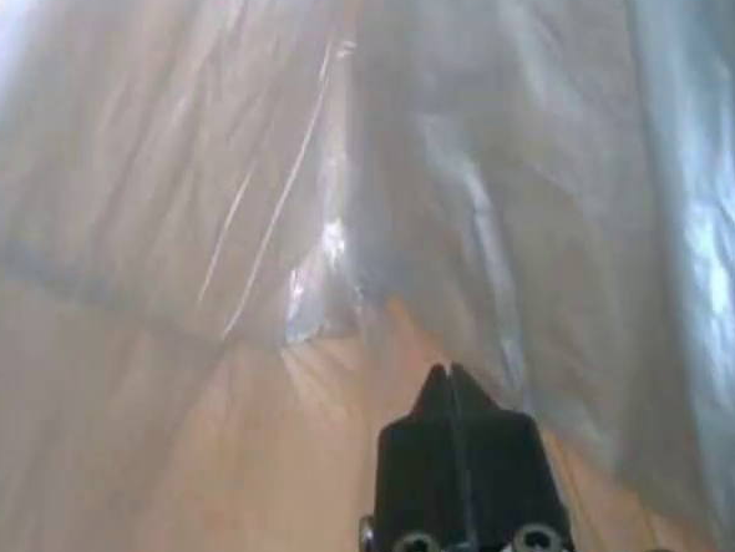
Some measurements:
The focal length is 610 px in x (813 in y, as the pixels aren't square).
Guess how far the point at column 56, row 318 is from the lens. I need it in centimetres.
35.2 centimetres.
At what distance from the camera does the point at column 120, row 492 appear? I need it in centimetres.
33.6 centimetres.
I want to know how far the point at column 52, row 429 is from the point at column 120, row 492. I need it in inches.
Straight line: 1.8 inches.
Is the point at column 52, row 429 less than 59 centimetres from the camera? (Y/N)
Y
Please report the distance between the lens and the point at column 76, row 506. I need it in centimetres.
About 33.4 centimetres from the camera.
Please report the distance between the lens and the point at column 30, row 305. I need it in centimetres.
Close to 34.9 centimetres.
